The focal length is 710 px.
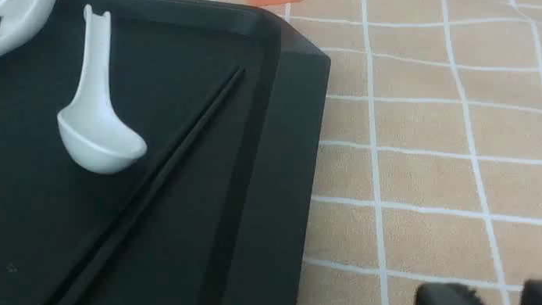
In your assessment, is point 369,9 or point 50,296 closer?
point 50,296

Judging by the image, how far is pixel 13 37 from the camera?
0.359 metres

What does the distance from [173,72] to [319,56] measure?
0.076m

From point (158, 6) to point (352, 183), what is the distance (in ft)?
0.521

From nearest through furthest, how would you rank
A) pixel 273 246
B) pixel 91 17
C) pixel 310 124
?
pixel 273 246 < pixel 310 124 < pixel 91 17

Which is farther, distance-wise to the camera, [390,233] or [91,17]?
[91,17]

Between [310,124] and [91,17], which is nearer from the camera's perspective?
[310,124]

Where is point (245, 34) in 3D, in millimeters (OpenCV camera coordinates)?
(-14, -66, 394)

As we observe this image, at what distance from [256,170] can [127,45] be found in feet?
0.439

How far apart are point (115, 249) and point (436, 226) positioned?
0.133m

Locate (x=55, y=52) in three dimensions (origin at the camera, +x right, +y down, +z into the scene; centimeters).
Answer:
(-11.5, -5.4, 37.0)

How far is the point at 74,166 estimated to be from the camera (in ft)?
1.017

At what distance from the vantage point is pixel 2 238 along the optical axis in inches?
10.90

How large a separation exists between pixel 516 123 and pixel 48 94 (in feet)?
0.749

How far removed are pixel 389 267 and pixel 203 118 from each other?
113mm

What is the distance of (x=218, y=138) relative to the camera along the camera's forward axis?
1.086 ft

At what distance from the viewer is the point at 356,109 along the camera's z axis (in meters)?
0.356

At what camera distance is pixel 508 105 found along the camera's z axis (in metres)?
0.365

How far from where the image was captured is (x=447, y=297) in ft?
0.361

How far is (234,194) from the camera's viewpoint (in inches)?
11.73

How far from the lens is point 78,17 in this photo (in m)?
0.395

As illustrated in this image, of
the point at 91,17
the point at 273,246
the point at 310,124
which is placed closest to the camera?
the point at 273,246

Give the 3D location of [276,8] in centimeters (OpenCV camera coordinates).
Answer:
(0.3, -8.4, 42.0)
